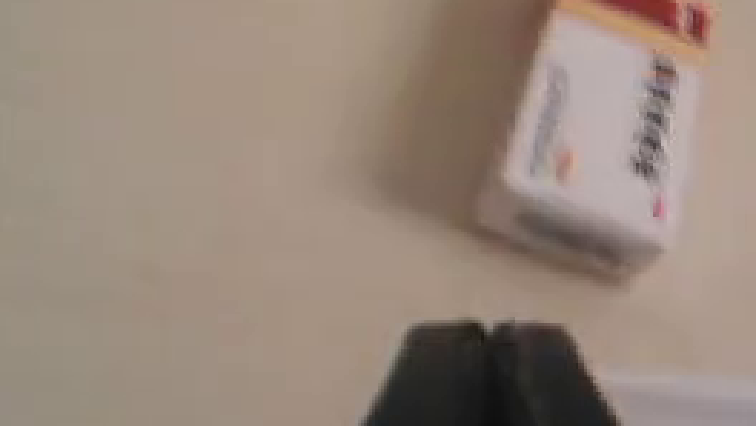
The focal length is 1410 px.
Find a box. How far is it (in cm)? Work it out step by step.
Position in the image: (591, 175)
Edge pixels: (524, 89), (692, 148)
Size in the image = sqrt((692 - 524)^2 + (148 - 89)^2) = 178 px
True size ≈ 6.1 cm
Distance = focal length * true size / size in the image = 1410 * 6.1 / 178 = 48.3 cm
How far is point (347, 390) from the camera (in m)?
0.42
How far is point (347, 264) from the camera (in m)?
0.45
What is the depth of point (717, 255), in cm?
49.4
